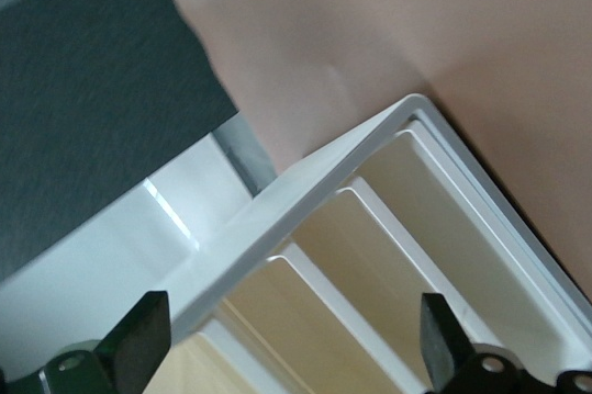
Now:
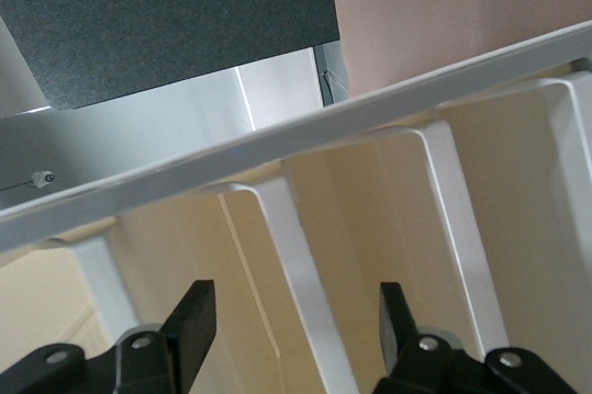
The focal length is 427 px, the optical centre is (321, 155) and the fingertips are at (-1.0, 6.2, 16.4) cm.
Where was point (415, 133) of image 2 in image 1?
[347, 189]
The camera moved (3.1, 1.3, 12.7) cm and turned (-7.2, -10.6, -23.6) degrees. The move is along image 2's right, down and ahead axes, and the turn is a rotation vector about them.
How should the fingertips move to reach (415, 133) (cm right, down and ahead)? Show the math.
Same point in image 1: (347, 189)
Lens distortion: small
With the camera's turn undone = (347, 189) rotated by (7.2, 10.6, 23.6) degrees = (420, 161)
Parallax in y = 161 − 133 = 28 px
Pixels from centre = 161 − 155 = 6 px
Depth = (focal length × move down − pixels from centre × move ahead) ÷ parallax = (427 × 1.3 − 6 × 12.7) ÷ 28 = (555.1 − 76.2) ÷ 28 = 478.9 ÷ 28 = 17.1 cm
Right of the camera = (x − centre x) × depth ÷ focal length = (415 − 321) × 17.1 ÷ 427 = 3.8 cm
Down from the camera = (y − centre y) × depth ÷ focal length = (133 − 155) × 17.1 ÷ 427 = -0.9 cm
From the fingertips = (right, down, depth) − fingertips = (3.8, -0.9, 17.1) − (-1.0, 6.2, 16.4) = (4.8, -7.1, 0.7) cm
Would the fingertips close on that exact spot? no
